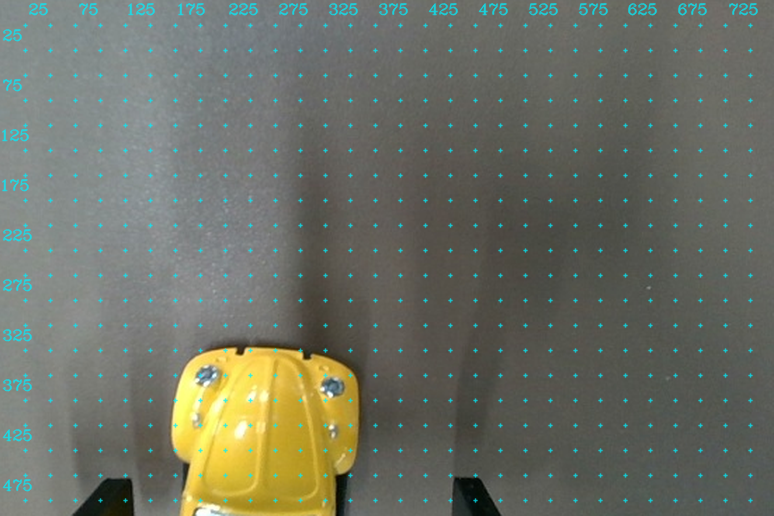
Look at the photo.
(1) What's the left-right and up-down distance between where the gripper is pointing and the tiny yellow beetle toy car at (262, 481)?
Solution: left: 0.5 cm, up: 1.9 cm
